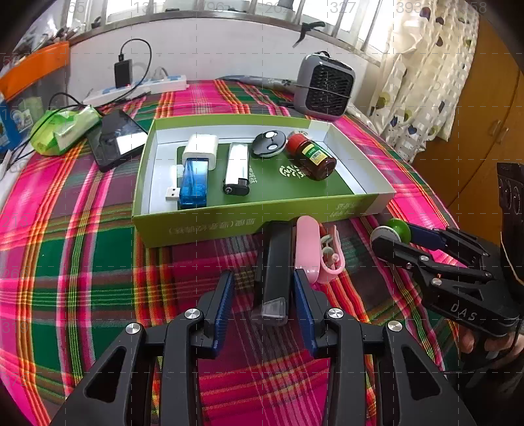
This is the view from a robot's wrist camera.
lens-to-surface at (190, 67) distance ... 40.3 cm
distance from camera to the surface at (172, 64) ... 37.8 cm
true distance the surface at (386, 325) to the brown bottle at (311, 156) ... 17.6 cm
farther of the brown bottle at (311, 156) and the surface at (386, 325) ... the brown bottle at (311, 156)
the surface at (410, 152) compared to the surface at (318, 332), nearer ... the surface at (318, 332)
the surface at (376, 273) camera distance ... 15.4 cm
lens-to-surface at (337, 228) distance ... 17.9 cm
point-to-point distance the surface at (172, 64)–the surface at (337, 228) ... 56.4 cm
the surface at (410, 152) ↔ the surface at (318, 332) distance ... 102.5 cm
